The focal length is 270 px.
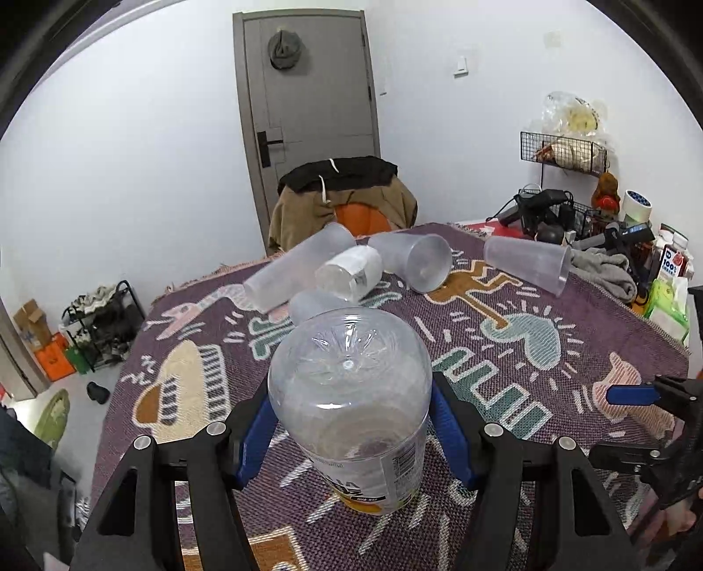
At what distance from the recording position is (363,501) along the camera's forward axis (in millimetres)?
114

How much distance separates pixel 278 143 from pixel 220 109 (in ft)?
1.45

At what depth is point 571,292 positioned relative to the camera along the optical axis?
0.34 meters

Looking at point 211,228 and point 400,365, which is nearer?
point 400,365

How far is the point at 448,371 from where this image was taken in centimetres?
26.2

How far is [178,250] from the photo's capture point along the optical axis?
1434mm

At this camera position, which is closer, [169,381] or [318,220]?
[169,381]

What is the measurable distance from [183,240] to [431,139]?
1.55 m

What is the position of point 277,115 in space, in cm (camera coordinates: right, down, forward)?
(-45.6, -113.2, 127.4)

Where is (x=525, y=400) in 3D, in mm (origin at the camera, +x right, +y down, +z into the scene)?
(167, 92, 212)

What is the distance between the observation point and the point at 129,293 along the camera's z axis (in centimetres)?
134.6

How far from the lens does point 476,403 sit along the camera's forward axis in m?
0.22

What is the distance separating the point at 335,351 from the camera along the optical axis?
0.09m

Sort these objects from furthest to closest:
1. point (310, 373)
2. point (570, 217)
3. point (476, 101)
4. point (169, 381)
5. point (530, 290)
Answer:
point (476, 101) > point (570, 217) > point (530, 290) > point (169, 381) > point (310, 373)

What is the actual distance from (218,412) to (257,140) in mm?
1584

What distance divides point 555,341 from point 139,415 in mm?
515

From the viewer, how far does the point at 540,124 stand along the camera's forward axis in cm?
52.5

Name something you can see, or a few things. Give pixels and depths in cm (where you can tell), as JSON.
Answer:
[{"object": "clear labelled bottle", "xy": [352, 395]}, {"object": "grey cloth", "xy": [606, 272]}, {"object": "long cup", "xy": [299, 268], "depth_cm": 39.6}]
